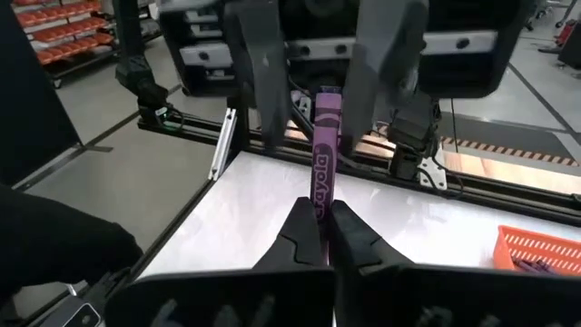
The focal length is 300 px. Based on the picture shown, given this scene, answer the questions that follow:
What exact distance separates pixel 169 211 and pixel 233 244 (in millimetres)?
1250

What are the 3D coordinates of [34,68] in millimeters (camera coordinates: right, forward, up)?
(-1409, 1561, 525)

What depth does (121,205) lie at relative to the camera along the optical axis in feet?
5.234

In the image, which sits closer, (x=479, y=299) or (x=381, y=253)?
(x=479, y=299)

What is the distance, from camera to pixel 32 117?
159.8 centimetres

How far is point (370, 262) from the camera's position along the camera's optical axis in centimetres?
6.1

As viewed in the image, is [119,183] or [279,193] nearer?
[279,193]

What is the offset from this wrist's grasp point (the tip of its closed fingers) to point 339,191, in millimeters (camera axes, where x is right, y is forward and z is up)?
(81, 485, -34)

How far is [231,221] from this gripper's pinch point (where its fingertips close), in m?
0.432

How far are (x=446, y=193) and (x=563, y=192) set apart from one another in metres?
0.247

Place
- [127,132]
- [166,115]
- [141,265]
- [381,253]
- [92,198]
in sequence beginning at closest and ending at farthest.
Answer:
[381,253] → [141,265] → [166,115] → [92,198] → [127,132]

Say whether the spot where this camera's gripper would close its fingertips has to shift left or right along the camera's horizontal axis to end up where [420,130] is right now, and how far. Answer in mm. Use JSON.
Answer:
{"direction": "right", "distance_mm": 218}

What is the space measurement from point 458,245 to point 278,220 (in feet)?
1.041

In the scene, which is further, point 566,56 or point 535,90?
point 566,56

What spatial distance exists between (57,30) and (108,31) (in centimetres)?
52.0

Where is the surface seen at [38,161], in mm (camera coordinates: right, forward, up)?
(-1487, 1675, 25)

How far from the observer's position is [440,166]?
59.5 centimetres

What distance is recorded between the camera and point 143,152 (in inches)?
78.78

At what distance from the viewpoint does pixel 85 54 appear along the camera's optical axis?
10.148ft

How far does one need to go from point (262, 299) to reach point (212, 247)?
1.535ft

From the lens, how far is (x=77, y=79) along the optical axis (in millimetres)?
2897

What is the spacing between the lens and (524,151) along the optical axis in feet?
6.648

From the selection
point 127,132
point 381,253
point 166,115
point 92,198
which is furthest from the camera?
point 127,132

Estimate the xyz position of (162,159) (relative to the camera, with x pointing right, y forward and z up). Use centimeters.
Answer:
(-88.2, 193.8, 4.1)

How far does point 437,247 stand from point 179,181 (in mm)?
1591

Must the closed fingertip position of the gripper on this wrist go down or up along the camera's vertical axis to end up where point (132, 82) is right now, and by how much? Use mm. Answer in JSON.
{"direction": "up", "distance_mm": 204}

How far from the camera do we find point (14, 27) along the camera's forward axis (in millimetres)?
1437
